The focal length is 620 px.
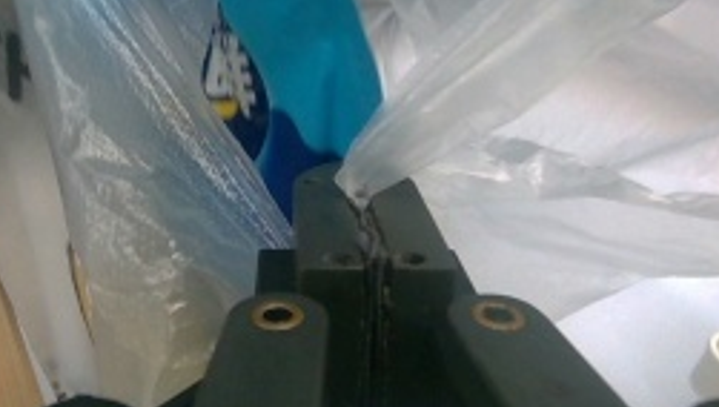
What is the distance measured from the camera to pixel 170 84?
131mm

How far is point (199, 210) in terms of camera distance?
126 mm

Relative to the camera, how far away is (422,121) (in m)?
0.107

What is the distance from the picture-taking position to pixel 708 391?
0.270 meters

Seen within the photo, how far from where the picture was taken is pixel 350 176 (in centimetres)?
10.6

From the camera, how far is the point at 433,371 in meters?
0.082

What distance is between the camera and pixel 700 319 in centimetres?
38.2

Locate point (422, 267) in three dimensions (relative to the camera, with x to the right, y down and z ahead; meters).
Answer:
(0.008, 0.008, 0.082)

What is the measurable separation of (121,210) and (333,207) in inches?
2.22

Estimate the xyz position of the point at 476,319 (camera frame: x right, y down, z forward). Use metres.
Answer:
(0.013, 0.013, 0.074)

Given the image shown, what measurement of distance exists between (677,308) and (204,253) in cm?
34.3

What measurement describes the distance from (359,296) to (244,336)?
18 millimetres

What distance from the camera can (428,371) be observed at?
8.3cm

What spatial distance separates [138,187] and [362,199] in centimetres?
5.2

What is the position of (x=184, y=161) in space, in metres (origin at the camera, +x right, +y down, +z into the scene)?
(-0.036, -0.009, 0.125)

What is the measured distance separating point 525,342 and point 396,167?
4.7 cm

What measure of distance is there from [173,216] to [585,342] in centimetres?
29.8

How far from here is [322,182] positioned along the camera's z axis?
4.31 inches
